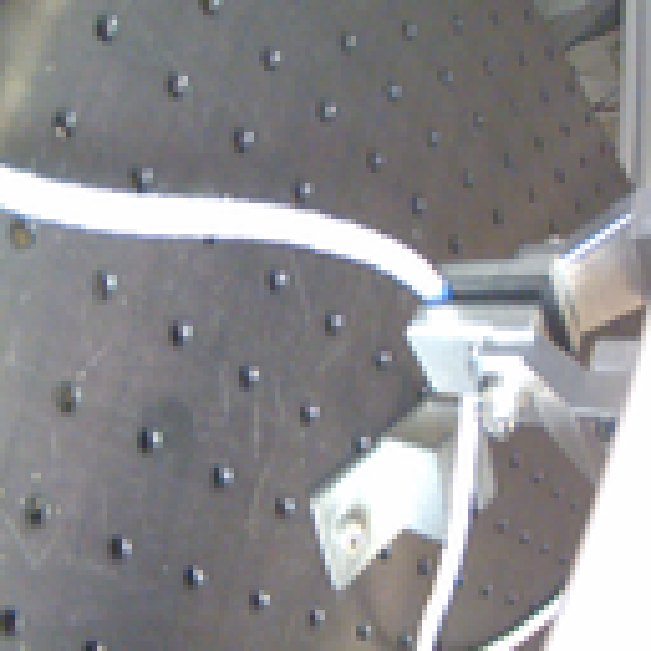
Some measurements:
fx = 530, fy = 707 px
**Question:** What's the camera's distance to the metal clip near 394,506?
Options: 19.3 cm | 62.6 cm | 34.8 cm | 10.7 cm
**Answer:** 19.3 cm

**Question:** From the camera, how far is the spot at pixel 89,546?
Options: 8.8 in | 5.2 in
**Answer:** 5.2 in

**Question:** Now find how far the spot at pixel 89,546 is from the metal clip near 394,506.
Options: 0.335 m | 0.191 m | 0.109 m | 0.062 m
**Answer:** 0.109 m

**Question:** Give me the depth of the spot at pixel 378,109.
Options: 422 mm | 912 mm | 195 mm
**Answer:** 195 mm

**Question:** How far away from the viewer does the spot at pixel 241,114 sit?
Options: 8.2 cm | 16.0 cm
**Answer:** 16.0 cm

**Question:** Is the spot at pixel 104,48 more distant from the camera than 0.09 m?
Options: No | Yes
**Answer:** Yes

